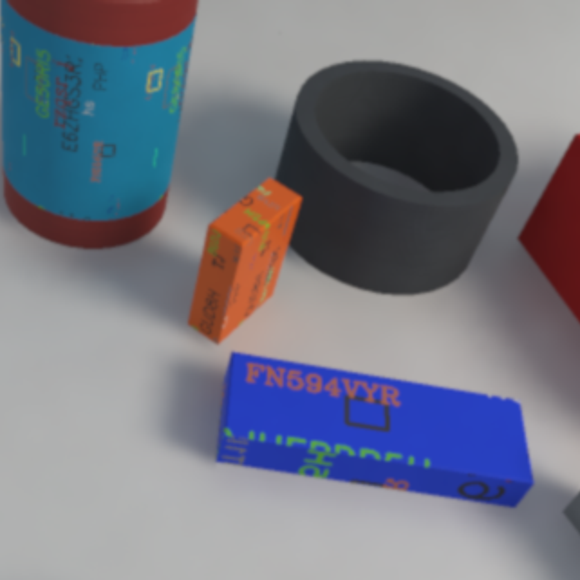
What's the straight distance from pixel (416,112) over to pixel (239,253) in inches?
Around 5.7 inches.
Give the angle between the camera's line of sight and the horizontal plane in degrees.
Around 44 degrees.
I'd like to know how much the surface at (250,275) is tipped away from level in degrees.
Around 90 degrees.
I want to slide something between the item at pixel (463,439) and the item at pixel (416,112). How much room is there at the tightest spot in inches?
Around 2.2 inches.
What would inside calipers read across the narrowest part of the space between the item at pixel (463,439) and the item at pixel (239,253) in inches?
Around 0.6 inches.
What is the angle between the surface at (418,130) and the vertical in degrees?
Around 0 degrees.
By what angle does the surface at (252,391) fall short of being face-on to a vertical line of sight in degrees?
Around 0 degrees.
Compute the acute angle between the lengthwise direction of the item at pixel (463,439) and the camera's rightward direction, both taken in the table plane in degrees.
Around 2 degrees.
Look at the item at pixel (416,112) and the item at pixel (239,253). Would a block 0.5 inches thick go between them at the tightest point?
Yes.
